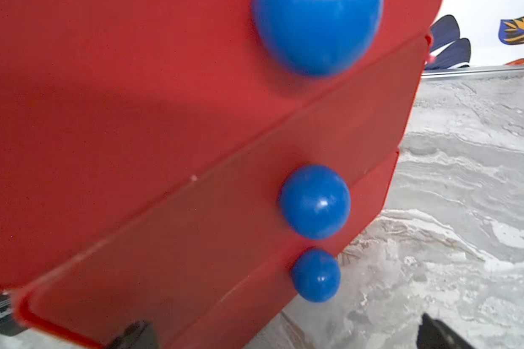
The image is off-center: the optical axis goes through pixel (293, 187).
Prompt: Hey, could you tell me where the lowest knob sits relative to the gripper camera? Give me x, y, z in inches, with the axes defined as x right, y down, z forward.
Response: (0.6, 2.1, 6.5)

